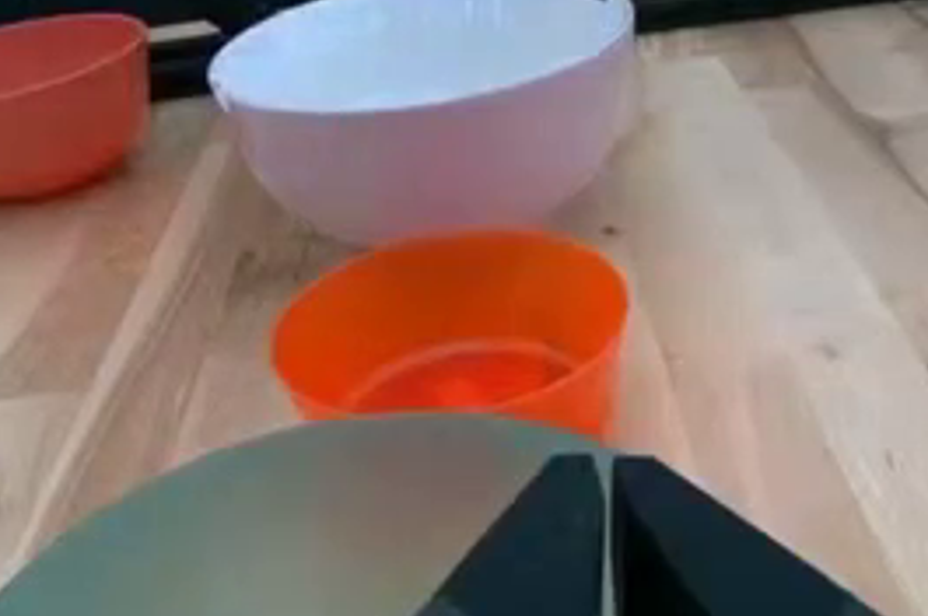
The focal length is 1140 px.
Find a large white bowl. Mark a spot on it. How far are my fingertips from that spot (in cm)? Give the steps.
Where the fingertips would meet: pixel (602, 496), depth ≈ 10.9 cm
Large white bowl: pixel (411, 113), depth ≈ 41.4 cm
Ahead = object depth - fingertip depth = 41.4 - 10.9 = 30.5 cm
Right of the fingertips ≈ -4.0 cm
Down from the fingertips ≈ -8.8 cm
Straight-line distance = sqrt(ahead^2 + right^2 + down^2) = sqrt(30.5^2 + (-4.0)^2 + (-8.8)^2) = 32.0 cm
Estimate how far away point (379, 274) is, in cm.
42.7
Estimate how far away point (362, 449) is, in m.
0.28
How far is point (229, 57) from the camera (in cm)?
49.8
